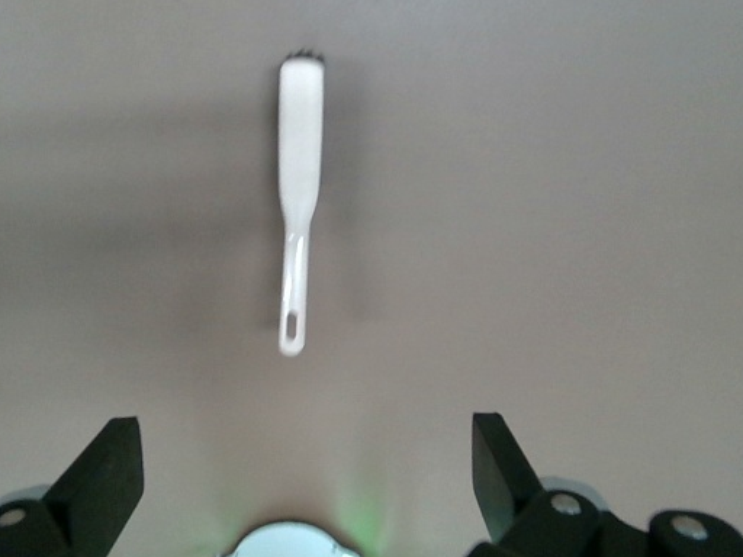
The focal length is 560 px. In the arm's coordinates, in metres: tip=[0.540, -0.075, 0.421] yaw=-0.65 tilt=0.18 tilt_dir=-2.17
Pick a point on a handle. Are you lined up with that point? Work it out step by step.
Handle: pixel (298, 240)
Going straight down, the gripper lands at: (325, 157)
Offset right in the image ~ -0.027 m
Offset up in the image ~ -0.072 m
Image right, in the arm's axes = (cos(yaw), sin(yaw)) = (cos(-0.65), sin(-0.65)) = (0.796, -0.605)
Image up, in the arm's axes = (-sin(yaw), cos(yaw)) = (0.605, 0.796)
Move = offset right * image right + offset up * image up = -0.027 * (0.796, -0.605) + (-0.072) * (0.605, 0.796) = (-0.065, -0.041) m
New position = tip + move = (0.540, -0.075) + (-0.065, -0.041) = (0.475, -0.116) m
Distance to move = sqrt((-0.065)**2 + (-0.041)**2) = 0.077 m
Lined up (within 0.02 m)? 0.077 >= 0.02, so no
